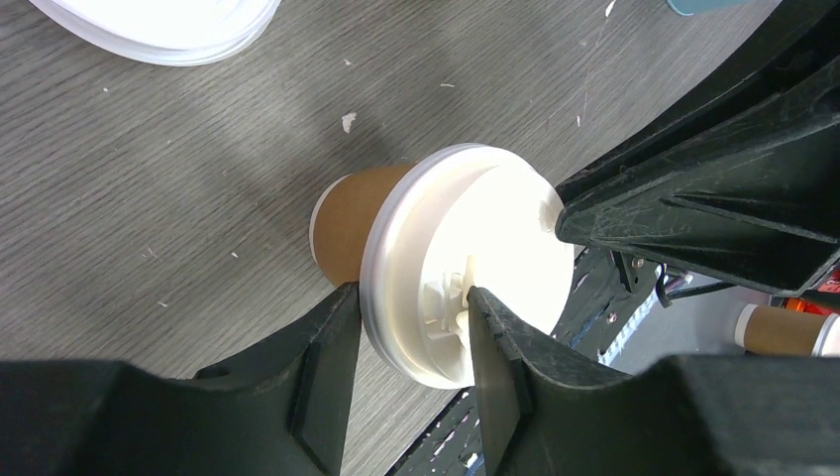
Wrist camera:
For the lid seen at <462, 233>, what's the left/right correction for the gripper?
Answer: 1.6cm to the right.
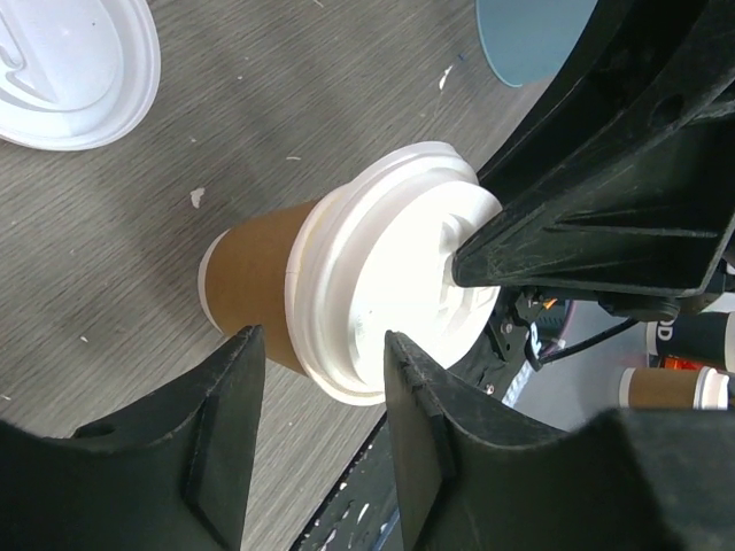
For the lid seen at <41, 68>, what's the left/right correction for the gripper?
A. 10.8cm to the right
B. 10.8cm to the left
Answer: B. 10.8cm to the left
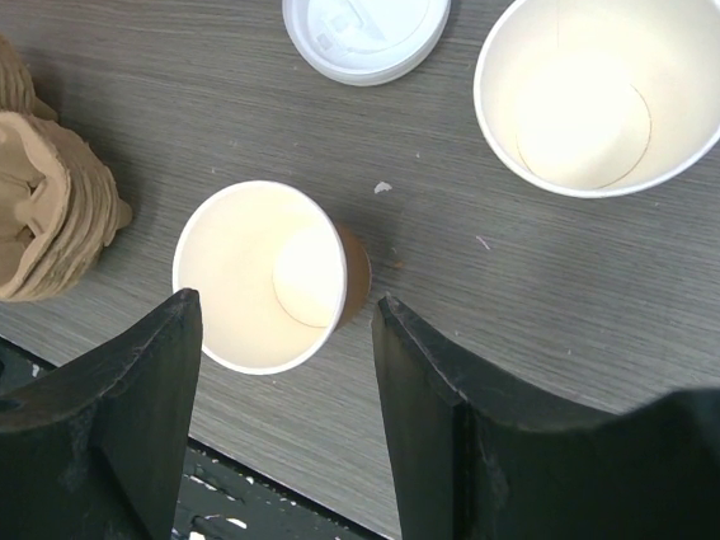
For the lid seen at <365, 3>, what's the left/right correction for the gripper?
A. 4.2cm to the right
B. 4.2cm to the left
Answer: A. 4.2cm to the right
